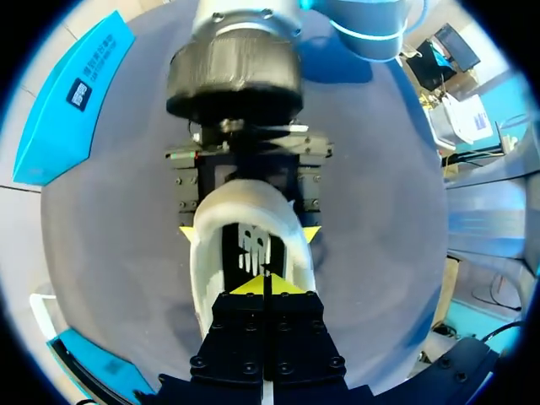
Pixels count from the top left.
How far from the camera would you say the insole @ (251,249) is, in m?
From where the picture was taken, the insole @ (251,249) is about 0.155 m away.

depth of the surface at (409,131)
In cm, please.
The camera is separated from the surface at (409,131) by 21.1 cm.

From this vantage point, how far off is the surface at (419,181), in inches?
The surface at (419,181) lies at roughly 8.2 in from the camera.

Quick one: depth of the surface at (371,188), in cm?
From where the picture was taken, the surface at (371,188) is about 20.1 cm away.

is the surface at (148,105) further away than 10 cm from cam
Yes.

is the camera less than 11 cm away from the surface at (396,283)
No.

